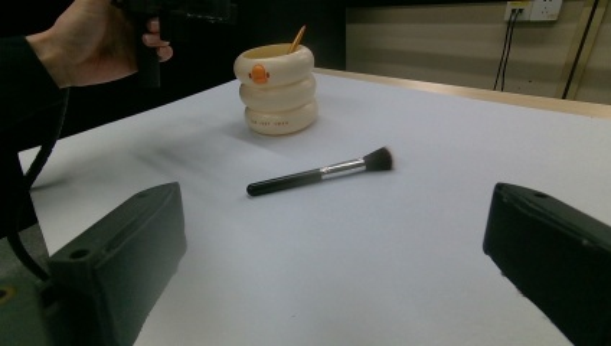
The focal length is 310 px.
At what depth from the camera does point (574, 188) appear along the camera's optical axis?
0.852 ft

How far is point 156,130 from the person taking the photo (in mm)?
489

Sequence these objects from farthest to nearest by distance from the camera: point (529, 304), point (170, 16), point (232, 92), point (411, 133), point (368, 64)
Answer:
point (368, 64), point (232, 92), point (411, 133), point (170, 16), point (529, 304)

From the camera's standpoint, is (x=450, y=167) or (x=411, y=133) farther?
(x=411, y=133)

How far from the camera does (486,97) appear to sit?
0.489 m

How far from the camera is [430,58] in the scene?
1.531 meters

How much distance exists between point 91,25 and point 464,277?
41.4 centimetres

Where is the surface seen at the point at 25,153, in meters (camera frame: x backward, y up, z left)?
(-0.471, 0.029, 0.424)

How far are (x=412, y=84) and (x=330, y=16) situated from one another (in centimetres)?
100.2

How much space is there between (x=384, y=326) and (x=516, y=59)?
4.899 feet

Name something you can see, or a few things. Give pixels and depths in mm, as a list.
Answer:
- black makeup brush (322,173): 311 mm
- cream ringed cup (278,90): 376 mm

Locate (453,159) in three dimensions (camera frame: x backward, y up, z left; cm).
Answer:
(-31.9, 1.4, -15.1)

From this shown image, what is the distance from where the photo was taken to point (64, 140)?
50.7 centimetres

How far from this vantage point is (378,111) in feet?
1.450

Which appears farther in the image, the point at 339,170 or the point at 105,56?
the point at 105,56

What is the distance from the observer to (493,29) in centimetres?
129.3

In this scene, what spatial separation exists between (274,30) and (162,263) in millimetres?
1314

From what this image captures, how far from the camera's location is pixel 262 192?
306 millimetres
